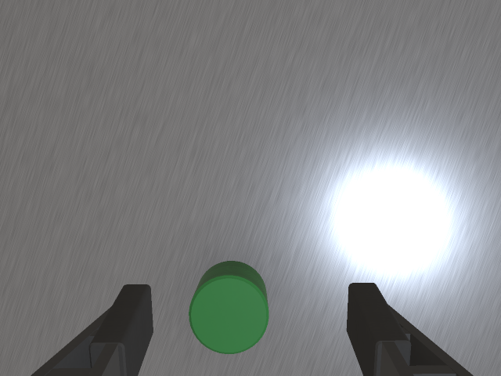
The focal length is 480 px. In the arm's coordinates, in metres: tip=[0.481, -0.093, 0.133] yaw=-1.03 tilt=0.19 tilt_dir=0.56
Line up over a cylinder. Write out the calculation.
Cylinder: at (229, 308)
Going straight down, the gripper lands at: (250, 237)
Error right in the picture ≈ -0.012 m
Error up in the picture ≈ -0.031 m
Picture right, in the arm's axes = (cos(yaw), sin(yaw)) = (cos(-1.03), sin(-1.03)) = (0.515, -0.857)
Picture up, in the arm's axes = (-sin(yaw), cos(yaw)) = (0.857, 0.515)
Move = error right × picture right + error up × picture up = -0.012 × (0.515, -0.857) + (-0.031) × (0.857, 0.515) = (-0.033, -0.006) m
Target = tip + move = (0.481, -0.093) + (-0.033, -0.006) = (0.448, -0.099) m
Distance to move = √((-0.033)² + (-0.006)²) = 0.034 m
Lined up before moving (within 0.02 m)? 0.034 ≥ 0.02, so no
